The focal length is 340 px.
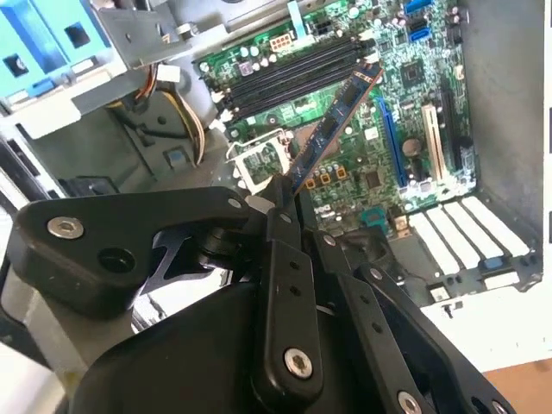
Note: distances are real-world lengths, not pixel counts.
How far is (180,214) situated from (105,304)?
0.105ft

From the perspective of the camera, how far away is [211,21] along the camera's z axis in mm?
327

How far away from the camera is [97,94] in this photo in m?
0.241

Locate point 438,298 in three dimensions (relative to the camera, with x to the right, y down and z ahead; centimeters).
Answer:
(13.5, 7.6, 28.0)

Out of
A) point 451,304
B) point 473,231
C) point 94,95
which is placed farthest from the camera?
point 473,231

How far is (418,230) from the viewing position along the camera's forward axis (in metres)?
0.381

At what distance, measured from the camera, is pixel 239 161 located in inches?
14.20

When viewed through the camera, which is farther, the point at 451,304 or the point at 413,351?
the point at 451,304

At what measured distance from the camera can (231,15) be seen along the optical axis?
1.066 ft

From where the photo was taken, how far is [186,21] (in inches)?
12.81

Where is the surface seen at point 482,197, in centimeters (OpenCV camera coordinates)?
(23.6, -1.0, 38.6)

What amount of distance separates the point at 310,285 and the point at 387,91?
1.015 ft

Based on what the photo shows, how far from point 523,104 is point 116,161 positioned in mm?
360

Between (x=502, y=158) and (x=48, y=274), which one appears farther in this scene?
(x=502, y=158)

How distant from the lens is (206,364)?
6.2 cm

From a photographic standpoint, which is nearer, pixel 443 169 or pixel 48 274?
pixel 48 274

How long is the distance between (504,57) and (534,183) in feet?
0.350

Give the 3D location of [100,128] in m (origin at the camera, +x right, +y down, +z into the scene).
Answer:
(-0.167, -0.074, 0.324)

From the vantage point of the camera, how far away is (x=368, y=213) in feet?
1.341

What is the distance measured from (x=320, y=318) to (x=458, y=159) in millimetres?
352

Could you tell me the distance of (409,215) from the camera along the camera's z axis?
1.344ft

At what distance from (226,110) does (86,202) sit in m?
0.283

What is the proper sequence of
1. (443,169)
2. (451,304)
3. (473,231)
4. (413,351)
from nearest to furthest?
(413,351), (451,304), (473,231), (443,169)
